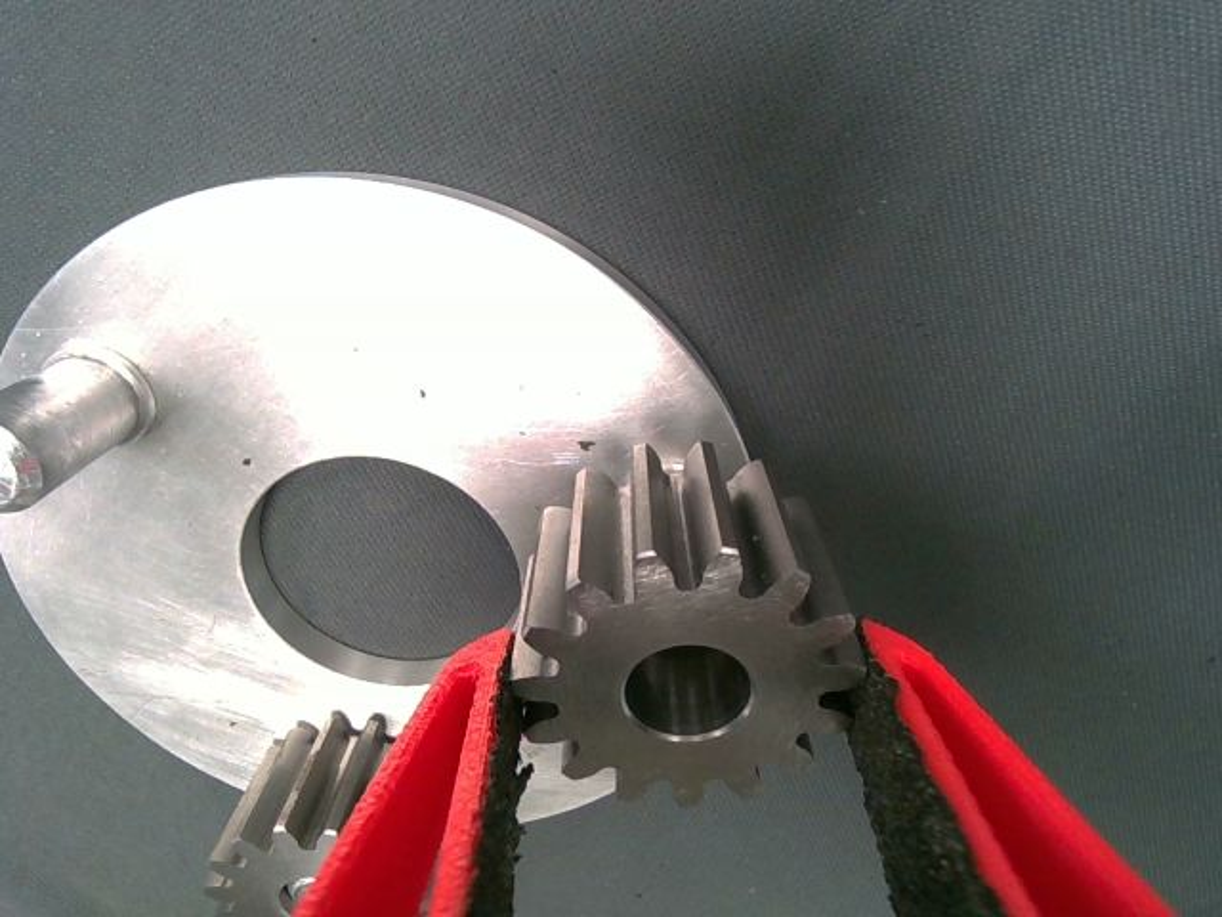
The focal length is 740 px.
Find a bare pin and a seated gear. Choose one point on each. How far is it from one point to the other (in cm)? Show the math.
Bare pin: at (67, 423), depth ≈ 10.1 cm
Seated gear: at (308, 831), depth ≈ 12.7 cm
Gap in the image plane ≈ 7.3 cm
Depth gap = 12.7 - 10.1 = 2.6 cm
Total distance = √(gap in the image plane² + depth gap²) = √(7.3² + 2.6²) = 7.7 cm
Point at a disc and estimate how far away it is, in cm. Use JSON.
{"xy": [384, 365], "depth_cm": 11.3}
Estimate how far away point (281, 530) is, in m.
0.13
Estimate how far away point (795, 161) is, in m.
0.10
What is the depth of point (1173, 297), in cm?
11.3
